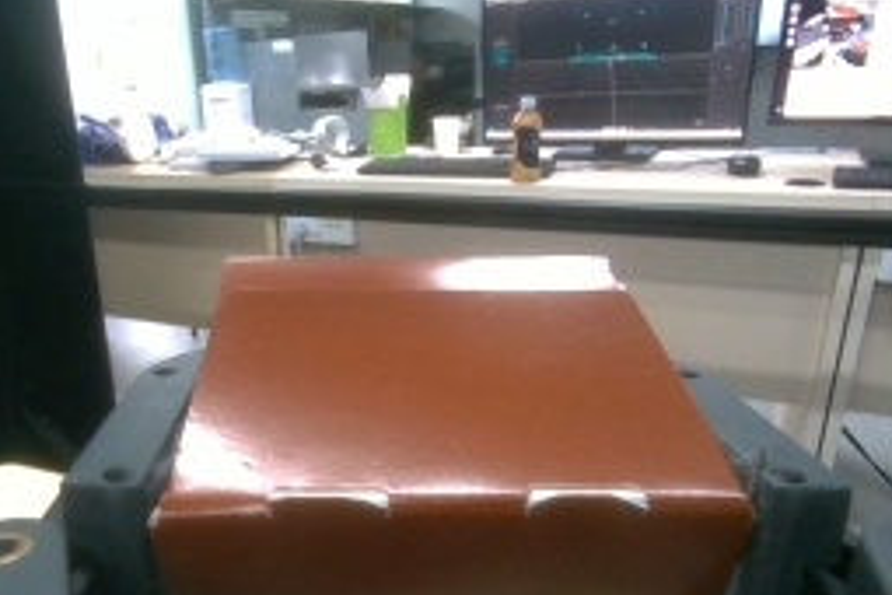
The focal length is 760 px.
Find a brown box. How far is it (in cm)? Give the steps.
Position in the image: (456, 516)
Endpoints: (159, 512), (750, 512)
Span in the image = 750 - 159 = 591 px
Actual span ~ 5.4 cm
Distance = focal length * actual span / span in the image = 760 * 5.4 / 591 = 6.9 cm
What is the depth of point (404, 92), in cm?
196.5
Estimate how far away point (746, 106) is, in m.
1.638
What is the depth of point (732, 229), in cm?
100.3
